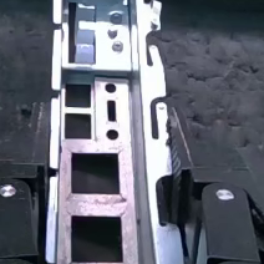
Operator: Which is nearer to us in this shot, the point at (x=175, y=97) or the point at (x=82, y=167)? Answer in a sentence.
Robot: Checking the point at (x=175, y=97) against the point at (x=82, y=167), the one with less depth is the point at (x=82, y=167).
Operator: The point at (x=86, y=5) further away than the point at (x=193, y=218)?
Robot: yes
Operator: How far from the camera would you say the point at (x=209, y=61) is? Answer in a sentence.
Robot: The distance from the camera to the point at (x=209, y=61) is 0.208m.
